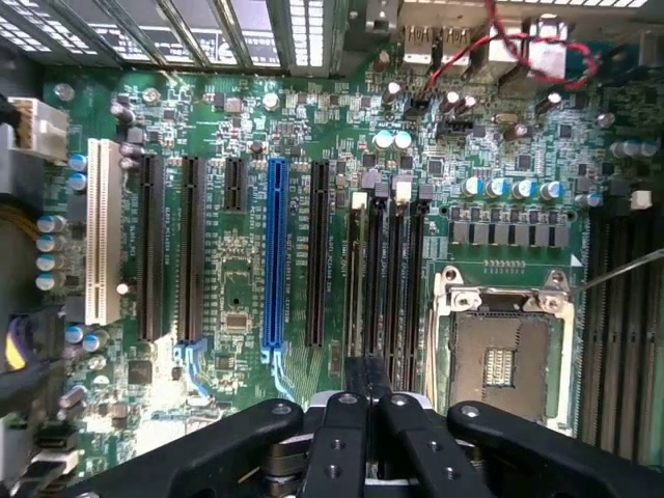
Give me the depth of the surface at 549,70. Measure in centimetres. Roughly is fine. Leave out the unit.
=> 17
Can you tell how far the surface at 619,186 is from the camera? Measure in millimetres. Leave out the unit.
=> 204
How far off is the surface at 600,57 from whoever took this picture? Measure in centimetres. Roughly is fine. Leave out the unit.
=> 20
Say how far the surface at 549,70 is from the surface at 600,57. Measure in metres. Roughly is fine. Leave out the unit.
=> 0.05
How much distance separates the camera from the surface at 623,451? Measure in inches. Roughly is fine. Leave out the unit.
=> 8
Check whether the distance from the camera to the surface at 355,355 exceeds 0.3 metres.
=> nope
